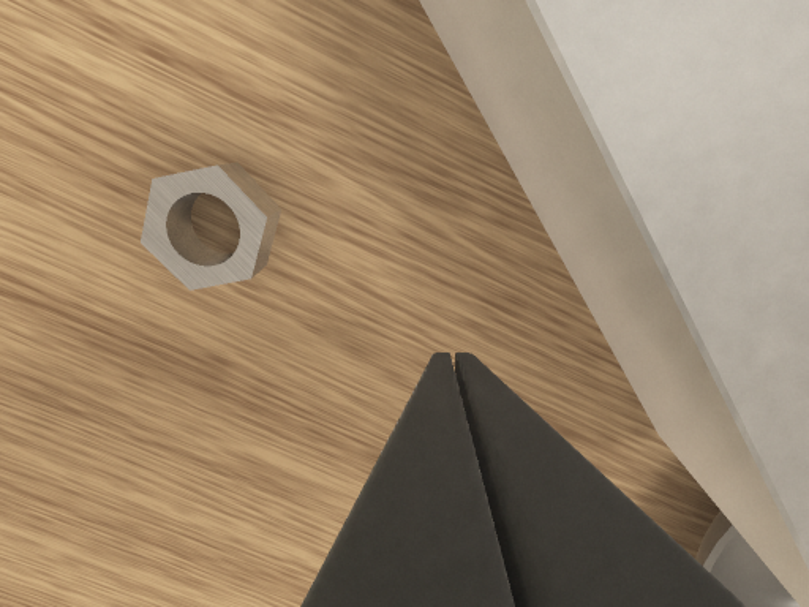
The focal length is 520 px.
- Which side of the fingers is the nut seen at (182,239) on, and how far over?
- Left: 7.6 centimetres
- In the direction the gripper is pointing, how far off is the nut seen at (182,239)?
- 4.6 centimetres
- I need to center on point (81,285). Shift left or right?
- Left
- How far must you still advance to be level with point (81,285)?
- 5.6 centimetres
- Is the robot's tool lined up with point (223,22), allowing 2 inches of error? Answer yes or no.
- No
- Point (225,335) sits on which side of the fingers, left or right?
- Left
